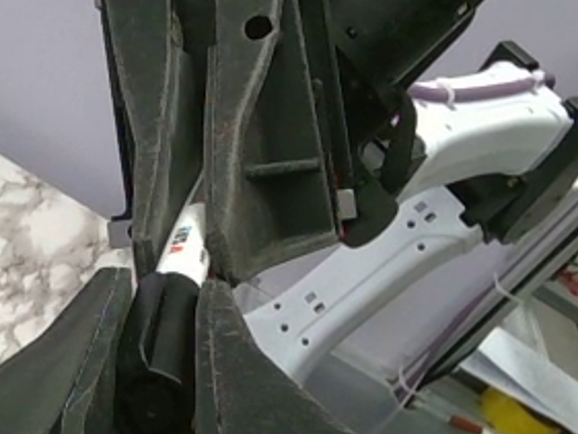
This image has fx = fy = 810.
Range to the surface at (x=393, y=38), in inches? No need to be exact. approx. 13 in
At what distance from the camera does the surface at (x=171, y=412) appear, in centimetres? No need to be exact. approx. 12 cm
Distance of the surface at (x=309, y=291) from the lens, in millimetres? approx. 605 mm
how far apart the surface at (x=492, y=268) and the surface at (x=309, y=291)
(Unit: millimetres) approx. 359 mm
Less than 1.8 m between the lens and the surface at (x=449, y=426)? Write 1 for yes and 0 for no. 1
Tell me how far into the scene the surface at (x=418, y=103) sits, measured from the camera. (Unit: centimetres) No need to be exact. approx. 45 cm
